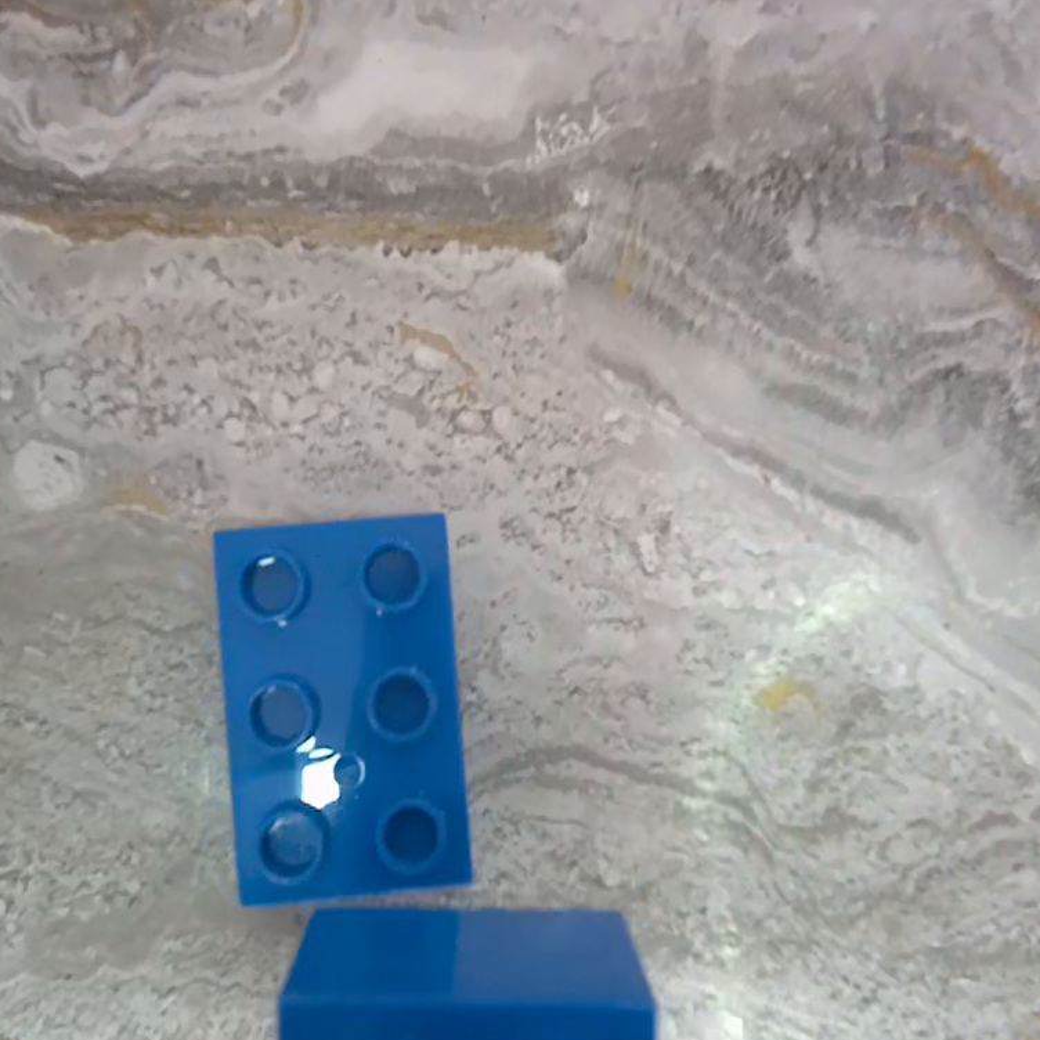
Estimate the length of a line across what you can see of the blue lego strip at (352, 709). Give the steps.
Real span ≈ 3.0 cm
Opposite edges: (228, 719), (458, 702)
Span in pixels = √((458 - 228)² + (719 - 702)²) = 231 px
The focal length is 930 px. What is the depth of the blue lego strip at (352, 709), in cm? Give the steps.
Depth = focal length · real span / span in pixels = 930 · 3.0 / 231 = 12.1 cm
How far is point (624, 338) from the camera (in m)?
0.15
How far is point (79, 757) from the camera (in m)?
0.14
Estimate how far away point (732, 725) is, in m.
0.15
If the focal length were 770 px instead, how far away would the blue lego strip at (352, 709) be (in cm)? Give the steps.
Depth = focal length · real span / span in pixels = 770 · 3.0 / 231 = 10.0 cm
